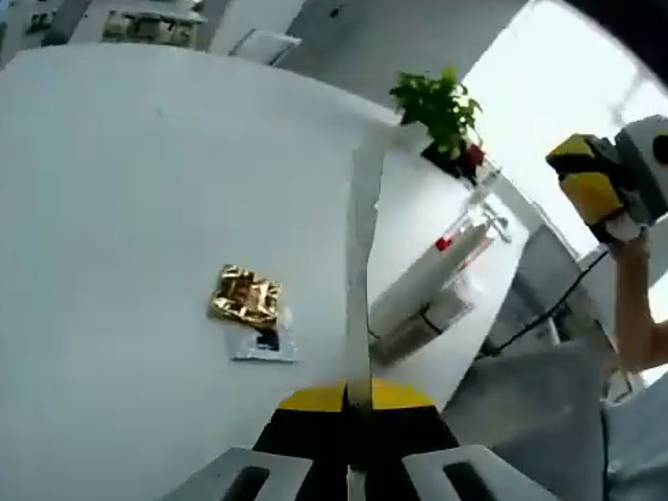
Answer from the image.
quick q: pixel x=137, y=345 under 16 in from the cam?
Yes.

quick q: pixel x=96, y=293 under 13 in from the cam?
Yes.

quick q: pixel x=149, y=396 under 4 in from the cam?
No.

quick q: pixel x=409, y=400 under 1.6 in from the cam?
No.

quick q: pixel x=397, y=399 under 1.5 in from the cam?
No.

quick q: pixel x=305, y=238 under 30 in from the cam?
Yes.

